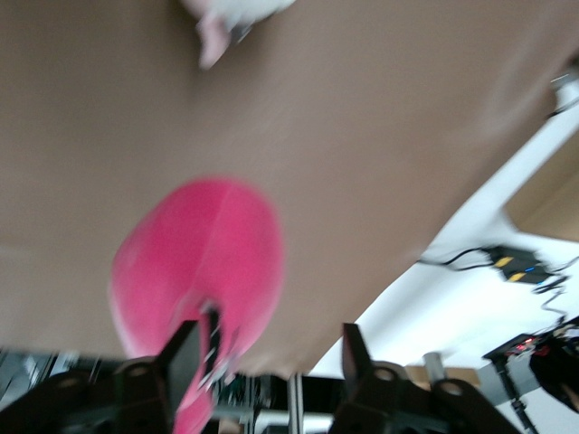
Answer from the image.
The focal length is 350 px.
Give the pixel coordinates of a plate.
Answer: Not in the image.
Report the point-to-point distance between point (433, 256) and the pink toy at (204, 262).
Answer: 27.0 inches.
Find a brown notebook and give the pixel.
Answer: Brown notebook not found.
